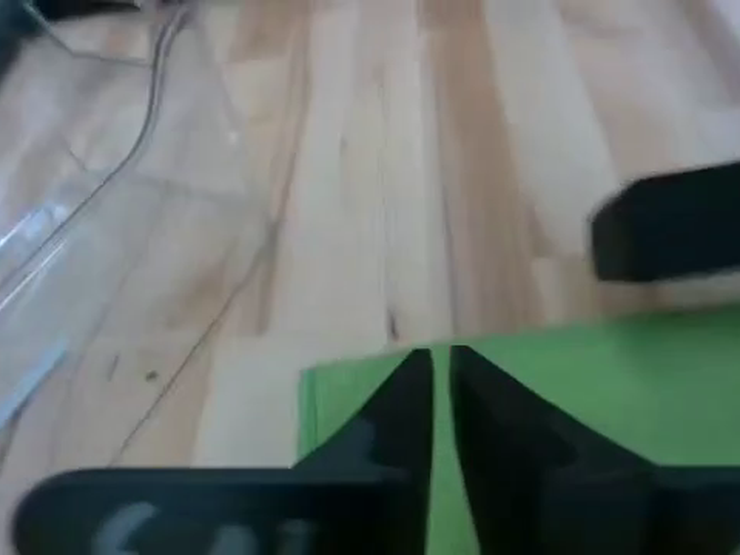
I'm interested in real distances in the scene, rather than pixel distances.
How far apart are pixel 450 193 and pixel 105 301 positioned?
0.166 meters

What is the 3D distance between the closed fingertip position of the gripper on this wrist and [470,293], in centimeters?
9.4

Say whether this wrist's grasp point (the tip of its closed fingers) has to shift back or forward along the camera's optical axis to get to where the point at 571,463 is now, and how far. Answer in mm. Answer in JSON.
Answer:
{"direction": "back", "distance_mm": 52}

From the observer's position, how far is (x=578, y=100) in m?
0.254

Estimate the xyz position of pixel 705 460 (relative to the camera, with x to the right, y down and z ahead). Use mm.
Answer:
(103, 56, 146)

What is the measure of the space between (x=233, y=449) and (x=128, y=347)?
0.071m

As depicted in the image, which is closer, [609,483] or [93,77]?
[609,483]

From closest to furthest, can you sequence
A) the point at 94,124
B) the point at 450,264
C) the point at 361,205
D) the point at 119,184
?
the point at 450,264 < the point at 361,205 < the point at 119,184 < the point at 94,124

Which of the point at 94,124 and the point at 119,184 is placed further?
the point at 94,124

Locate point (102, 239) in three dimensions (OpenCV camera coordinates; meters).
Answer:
(-0.135, -0.019, 0.258)

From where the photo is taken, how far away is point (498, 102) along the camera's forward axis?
26.5 cm

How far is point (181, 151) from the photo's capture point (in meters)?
0.290

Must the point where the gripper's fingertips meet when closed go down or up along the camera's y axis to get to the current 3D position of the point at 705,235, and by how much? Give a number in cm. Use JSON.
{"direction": "up", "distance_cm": 3.1}

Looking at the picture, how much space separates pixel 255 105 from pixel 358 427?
275mm

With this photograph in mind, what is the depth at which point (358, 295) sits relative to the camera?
0.682 ft

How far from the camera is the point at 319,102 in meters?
0.294

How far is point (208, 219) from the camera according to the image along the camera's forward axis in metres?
0.252

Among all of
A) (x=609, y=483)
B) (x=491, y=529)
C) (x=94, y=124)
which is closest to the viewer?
(x=609, y=483)

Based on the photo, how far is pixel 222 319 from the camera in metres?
0.214

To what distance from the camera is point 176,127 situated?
0.306 metres

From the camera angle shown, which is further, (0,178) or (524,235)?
(0,178)

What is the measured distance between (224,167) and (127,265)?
0.073m

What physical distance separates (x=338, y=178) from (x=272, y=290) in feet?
0.232

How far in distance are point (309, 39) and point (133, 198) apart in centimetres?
16.1

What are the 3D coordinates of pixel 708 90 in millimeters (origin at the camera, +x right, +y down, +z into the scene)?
(170, -94, 242)

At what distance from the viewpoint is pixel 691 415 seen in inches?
6.11

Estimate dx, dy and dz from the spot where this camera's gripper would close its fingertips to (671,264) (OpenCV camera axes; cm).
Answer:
(6.2, -2.4, 1.5)
